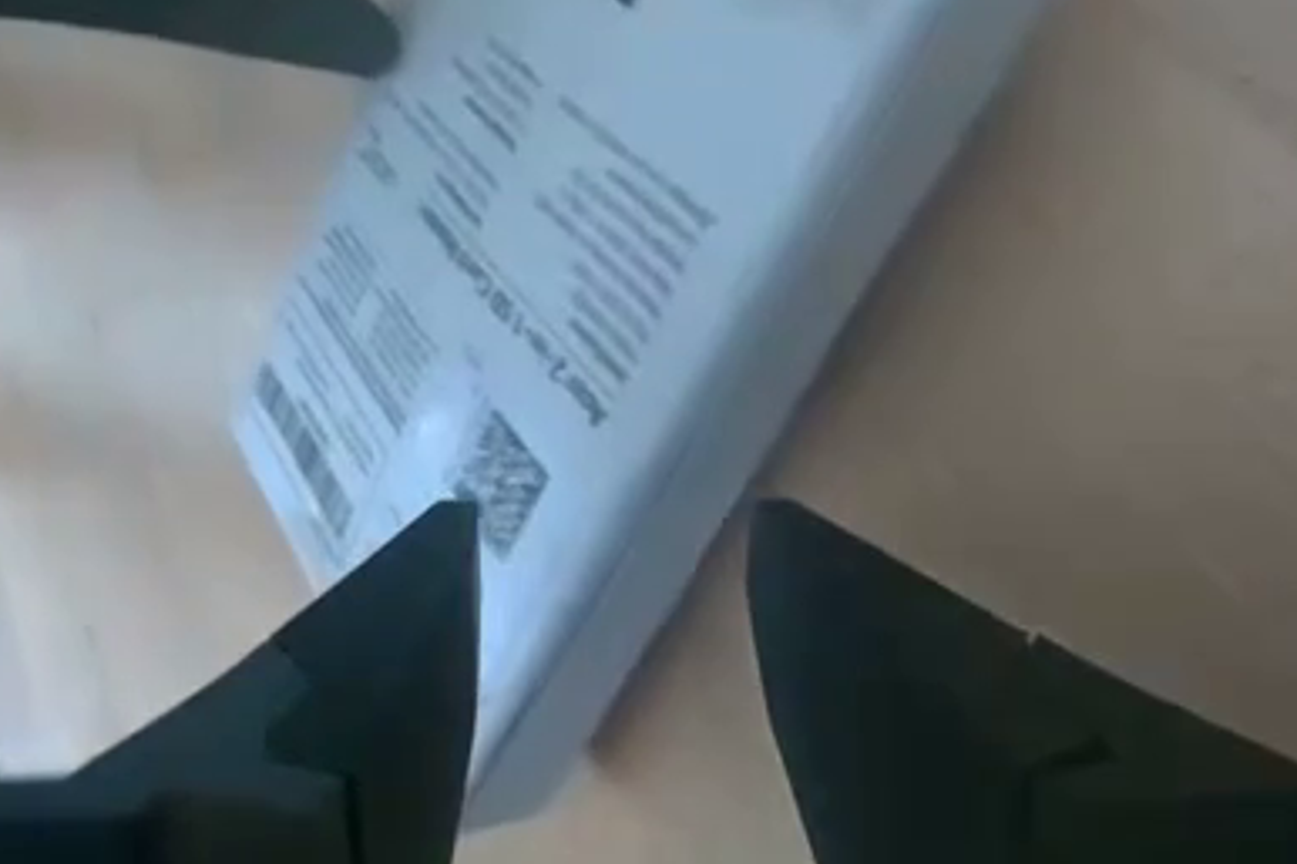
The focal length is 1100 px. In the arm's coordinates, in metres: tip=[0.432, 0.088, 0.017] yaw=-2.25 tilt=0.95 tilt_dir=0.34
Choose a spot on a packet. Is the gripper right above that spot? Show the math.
Packet: at (586, 724)
Spot straight below the gripper: (663, 551)
Error right in the picture ~ -0.019 m
Error up in the picture ~ -0.022 m
Picture right, in the arm's axes = (cos(yaw), sin(yaw)) = (cos(-2.25), sin(-2.25)) = (-0.628, -0.778)
Picture up, in the arm's axes = (-sin(yaw), cos(yaw)) = (0.778, -0.628)
Move = error right * picture right + error up * picture up = -0.019 * (-0.628, -0.778) + (-0.022) * (0.778, -0.628) = (-0.005, 0.029) m
New position = tip + move = (0.432, 0.088) + (-0.005, 0.029) = (0.427, 0.117) m
Distance to move = sqrt((-0.005)**2 + 0.029**2) = 0.029 m
Lined up (within 0.02 m)? 0.029 >= 0.02, so no
